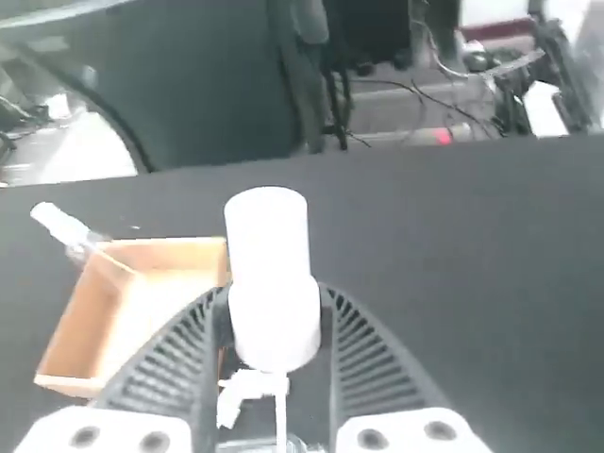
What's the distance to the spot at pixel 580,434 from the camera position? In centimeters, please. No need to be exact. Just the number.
31
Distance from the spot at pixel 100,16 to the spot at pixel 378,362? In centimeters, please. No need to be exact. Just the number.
65
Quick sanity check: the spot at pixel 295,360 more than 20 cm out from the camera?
No.
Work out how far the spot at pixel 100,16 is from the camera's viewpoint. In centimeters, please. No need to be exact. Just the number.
58
